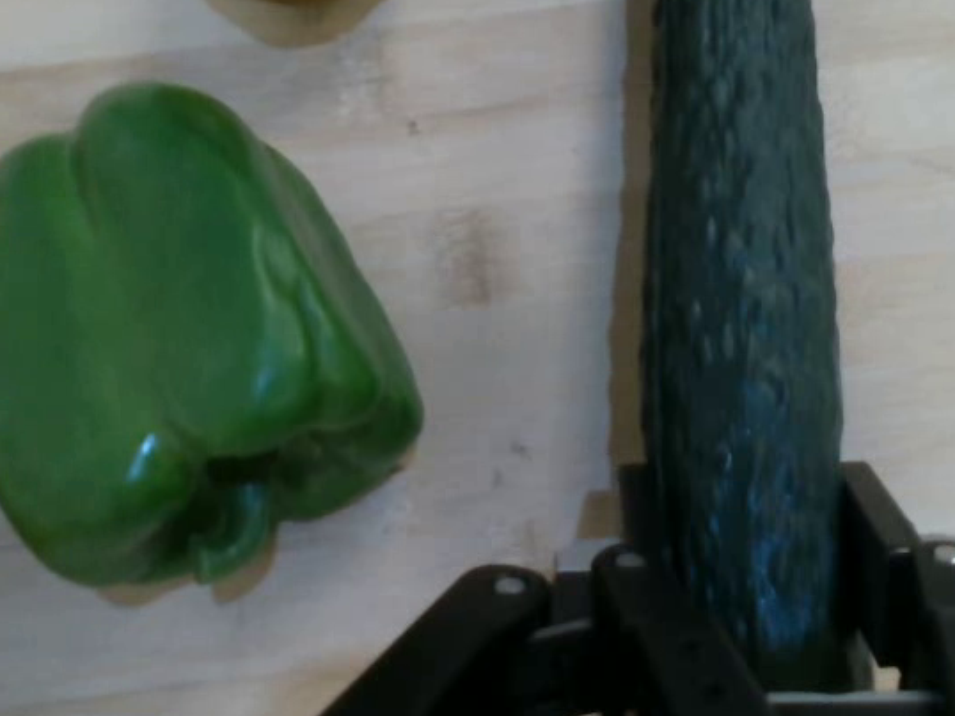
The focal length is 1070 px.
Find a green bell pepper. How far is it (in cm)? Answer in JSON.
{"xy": [176, 340], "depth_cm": 17.2}
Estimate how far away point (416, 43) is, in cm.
25.6
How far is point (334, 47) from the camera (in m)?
0.256
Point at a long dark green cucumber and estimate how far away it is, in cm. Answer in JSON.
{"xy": [742, 306], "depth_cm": 16.5}
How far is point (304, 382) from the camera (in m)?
0.173
